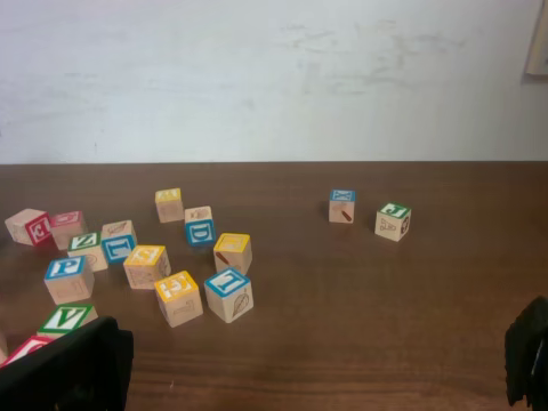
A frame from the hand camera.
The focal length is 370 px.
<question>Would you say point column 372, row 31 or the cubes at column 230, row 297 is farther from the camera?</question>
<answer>point column 372, row 31</answer>
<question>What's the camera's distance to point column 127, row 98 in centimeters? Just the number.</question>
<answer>60.5</answer>
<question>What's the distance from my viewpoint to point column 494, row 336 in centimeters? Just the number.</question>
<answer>29.5</answer>
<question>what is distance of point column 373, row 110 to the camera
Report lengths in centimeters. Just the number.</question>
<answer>58.0</answer>
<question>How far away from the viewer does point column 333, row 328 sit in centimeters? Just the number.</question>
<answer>31.6</answer>
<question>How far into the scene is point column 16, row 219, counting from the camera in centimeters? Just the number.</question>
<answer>44.6</answer>
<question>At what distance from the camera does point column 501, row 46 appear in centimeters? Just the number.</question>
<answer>51.5</answer>
